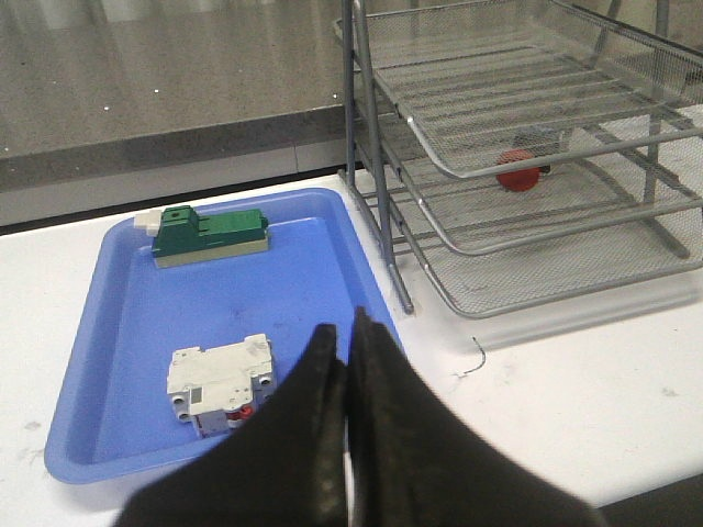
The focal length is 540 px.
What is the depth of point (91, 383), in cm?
42.7
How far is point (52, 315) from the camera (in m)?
0.527
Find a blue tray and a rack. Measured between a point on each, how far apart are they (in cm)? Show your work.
Blue tray: at (115, 428), depth ≈ 41.1 cm
Rack: at (528, 125), depth ≈ 43.7 cm
Difference in the image plane ≈ 39.8 cm
Depth difference = 43.7 - 41.1 = 2.6 cm
Straight-line distance = sqrt(difference in the image plane^2 + depth difference^2) = sqrt(39.8^2 + 2.6^2) = 39.9 cm
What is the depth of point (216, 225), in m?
0.573
